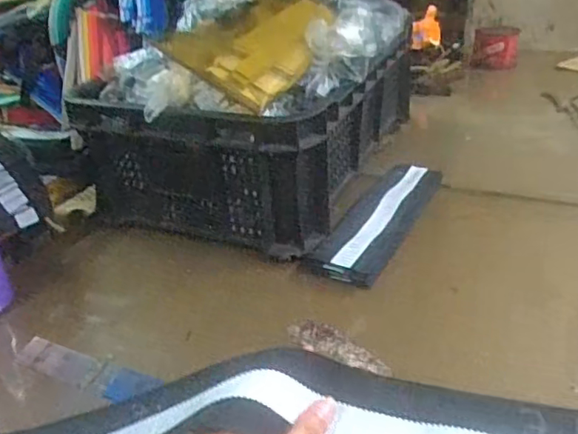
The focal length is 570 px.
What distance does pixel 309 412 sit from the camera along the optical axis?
1.198 ft

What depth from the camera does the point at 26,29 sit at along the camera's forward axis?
85.3cm

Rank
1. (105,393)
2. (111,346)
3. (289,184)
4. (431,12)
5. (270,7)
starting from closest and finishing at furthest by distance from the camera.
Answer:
(105,393)
(111,346)
(289,184)
(270,7)
(431,12)

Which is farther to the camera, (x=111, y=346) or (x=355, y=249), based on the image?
(x=355, y=249)

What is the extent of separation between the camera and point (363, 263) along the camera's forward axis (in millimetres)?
668

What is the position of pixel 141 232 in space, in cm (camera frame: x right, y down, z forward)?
(-20.4, 2.1, 78.9)

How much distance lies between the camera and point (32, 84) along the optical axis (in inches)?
33.97

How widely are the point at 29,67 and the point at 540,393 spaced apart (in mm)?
814

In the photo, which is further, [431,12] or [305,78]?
[431,12]

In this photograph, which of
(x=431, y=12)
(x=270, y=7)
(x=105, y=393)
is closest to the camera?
(x=105, y=393)

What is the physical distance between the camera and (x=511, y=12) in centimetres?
163.9

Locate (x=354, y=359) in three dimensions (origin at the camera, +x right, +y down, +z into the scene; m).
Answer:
(0.053, 0.114, 0.455)

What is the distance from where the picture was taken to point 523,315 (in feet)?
1.988

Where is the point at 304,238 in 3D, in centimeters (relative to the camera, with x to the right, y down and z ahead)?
(1.9, 2.7, 70.7)

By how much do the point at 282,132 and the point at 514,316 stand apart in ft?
1.056

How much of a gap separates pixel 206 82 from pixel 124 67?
0.127 meters

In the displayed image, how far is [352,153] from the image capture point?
2.710 ft

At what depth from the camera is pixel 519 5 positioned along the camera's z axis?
1.608 meters

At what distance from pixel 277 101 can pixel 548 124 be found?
580mm

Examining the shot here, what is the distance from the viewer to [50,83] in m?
0.871

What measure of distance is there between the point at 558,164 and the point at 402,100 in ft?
0.941

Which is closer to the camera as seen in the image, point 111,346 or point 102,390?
point 102,390

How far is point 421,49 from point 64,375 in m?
1.226
